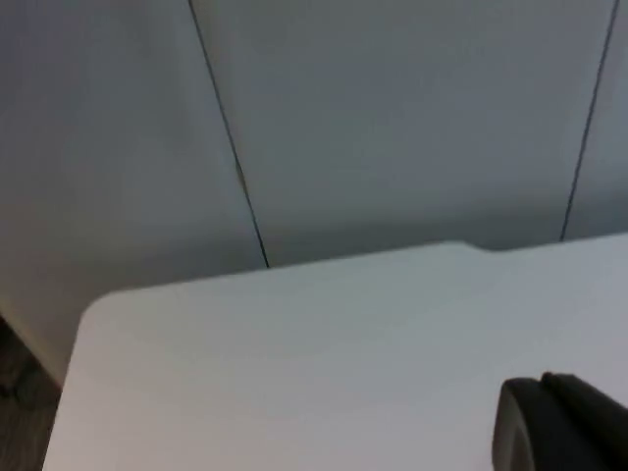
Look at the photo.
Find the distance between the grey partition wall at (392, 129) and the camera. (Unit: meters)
About 0.675m.
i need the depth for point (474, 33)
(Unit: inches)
About 23.7in.
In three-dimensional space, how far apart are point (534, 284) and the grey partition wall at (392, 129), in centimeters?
About 24.1cm.
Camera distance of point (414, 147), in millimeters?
About 695mm.
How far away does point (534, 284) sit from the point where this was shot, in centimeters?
About 69.7cm.
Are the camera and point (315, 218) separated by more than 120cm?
No.
